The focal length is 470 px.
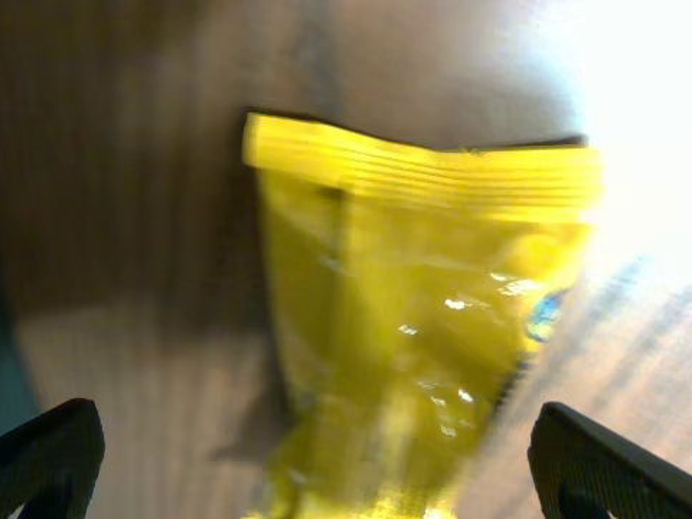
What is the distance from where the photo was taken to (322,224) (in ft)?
0.310

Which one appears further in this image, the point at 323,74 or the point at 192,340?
the point at 192,340

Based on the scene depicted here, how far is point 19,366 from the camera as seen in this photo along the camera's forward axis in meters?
0.136

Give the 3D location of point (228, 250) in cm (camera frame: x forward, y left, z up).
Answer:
(10.6, 2.7, 0.2)

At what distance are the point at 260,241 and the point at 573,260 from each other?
65 millimetres

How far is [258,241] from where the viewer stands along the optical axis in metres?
0.104

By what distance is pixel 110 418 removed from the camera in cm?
14.2

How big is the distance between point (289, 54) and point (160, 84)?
0.027 meters

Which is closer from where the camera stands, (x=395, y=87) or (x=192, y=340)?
(x=395, y=87)

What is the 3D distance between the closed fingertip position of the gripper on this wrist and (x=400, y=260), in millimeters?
38

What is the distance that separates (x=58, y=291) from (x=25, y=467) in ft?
0.204

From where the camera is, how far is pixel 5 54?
8.9cm

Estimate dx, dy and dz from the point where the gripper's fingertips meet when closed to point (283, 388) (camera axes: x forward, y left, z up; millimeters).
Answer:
(31, 9, -1)

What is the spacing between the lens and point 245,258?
0.107 m

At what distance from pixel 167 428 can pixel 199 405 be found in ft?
0.057

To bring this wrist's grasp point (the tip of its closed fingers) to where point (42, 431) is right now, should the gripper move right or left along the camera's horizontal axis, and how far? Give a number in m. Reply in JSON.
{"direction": "left", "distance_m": 0.042}

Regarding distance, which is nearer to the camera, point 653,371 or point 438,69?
point 438,69

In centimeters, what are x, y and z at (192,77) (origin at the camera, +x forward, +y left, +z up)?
(8.8, 3.0, 3.5)

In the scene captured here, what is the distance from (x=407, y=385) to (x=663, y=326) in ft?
0.181

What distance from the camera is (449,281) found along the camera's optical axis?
0.097 metres

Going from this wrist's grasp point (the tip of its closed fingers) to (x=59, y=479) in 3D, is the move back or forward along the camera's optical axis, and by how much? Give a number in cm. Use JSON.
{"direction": "back", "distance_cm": 1.7}

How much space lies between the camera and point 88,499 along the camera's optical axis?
0.089 meters

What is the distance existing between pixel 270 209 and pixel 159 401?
0.252 ft

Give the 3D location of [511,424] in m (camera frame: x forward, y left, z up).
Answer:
(0.122, -0.042, -0.042)

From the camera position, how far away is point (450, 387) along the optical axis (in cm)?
10.7
